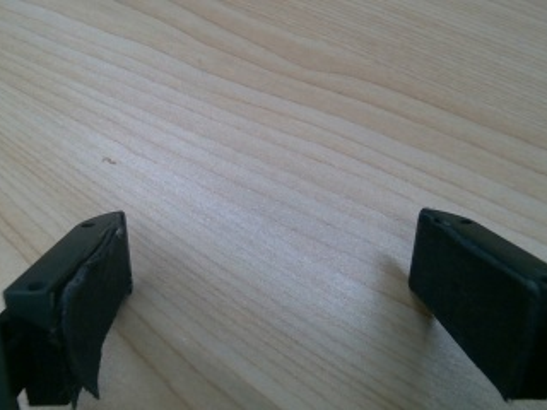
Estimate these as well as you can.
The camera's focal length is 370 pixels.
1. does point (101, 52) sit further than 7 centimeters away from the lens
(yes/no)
yes
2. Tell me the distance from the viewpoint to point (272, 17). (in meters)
Depth: 0.161 meters.
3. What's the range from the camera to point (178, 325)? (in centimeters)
Point (178, 325) sits about 9.6 centimeters away.
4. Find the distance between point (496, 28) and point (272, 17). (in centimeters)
Approximately 9.6 centimeters.
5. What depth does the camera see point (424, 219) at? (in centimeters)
8.5 centimeters.
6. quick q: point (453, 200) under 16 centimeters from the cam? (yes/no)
yes
